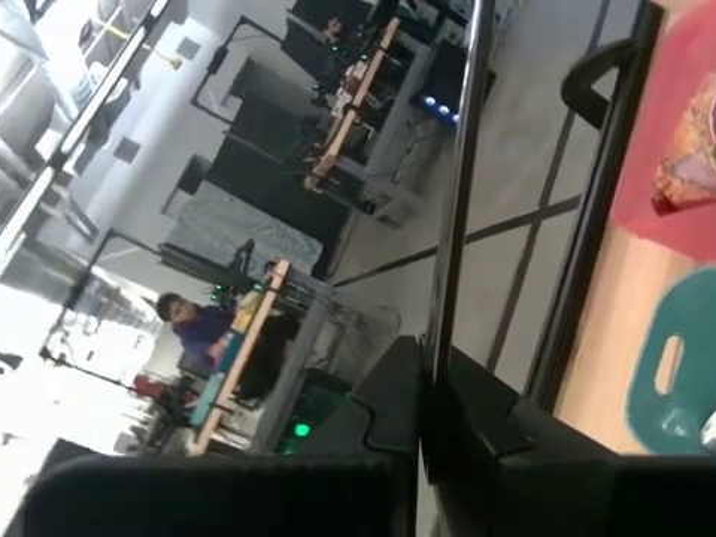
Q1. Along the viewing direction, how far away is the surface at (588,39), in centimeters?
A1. 252.0

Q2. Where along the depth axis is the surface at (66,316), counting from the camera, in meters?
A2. 3.504

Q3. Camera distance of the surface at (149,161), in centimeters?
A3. 377.6

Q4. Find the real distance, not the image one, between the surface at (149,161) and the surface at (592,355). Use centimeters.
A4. 394.1

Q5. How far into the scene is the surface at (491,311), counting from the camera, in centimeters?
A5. 224.0

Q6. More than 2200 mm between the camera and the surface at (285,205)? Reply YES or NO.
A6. YES

